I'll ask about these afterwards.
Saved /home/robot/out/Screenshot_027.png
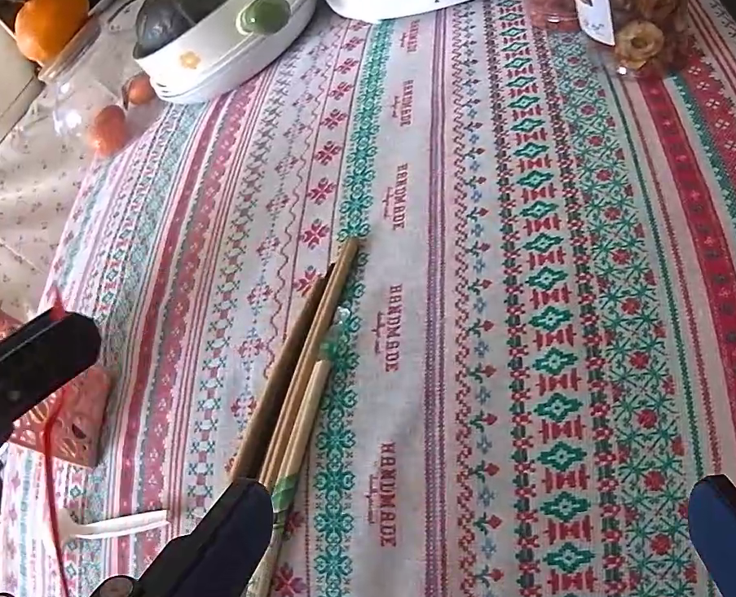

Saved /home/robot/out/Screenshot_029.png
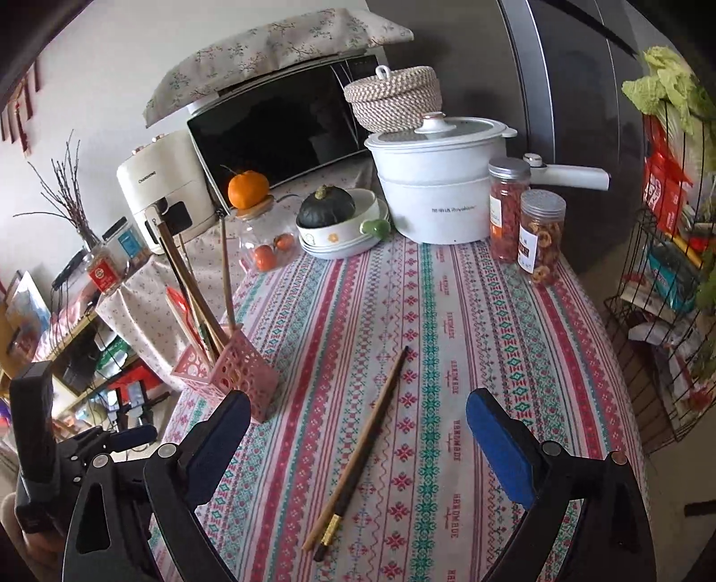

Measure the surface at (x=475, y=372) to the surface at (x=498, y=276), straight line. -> 158 mm
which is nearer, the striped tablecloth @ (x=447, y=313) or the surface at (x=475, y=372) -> the surface at (x=475, y=372)
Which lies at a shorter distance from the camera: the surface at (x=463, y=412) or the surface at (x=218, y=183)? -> the surface at (x=463, y=412)
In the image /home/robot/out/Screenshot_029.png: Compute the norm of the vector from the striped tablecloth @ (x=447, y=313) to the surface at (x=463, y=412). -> 133 mm
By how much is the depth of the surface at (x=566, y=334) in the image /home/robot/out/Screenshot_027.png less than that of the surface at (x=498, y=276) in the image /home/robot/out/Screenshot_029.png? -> 174 mm
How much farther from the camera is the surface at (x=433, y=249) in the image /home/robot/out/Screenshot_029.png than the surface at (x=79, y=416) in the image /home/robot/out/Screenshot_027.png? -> 150 mm
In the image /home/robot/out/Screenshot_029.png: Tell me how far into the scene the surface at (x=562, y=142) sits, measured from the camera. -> 351 mm
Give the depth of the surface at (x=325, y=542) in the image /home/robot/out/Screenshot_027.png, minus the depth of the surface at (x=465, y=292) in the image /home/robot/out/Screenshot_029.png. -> -161 mm
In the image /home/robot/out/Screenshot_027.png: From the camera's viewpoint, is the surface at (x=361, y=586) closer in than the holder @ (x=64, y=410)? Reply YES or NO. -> YES
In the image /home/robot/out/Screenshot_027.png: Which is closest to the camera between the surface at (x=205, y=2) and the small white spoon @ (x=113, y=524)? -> the small white spoon @ (x=113, y=524)
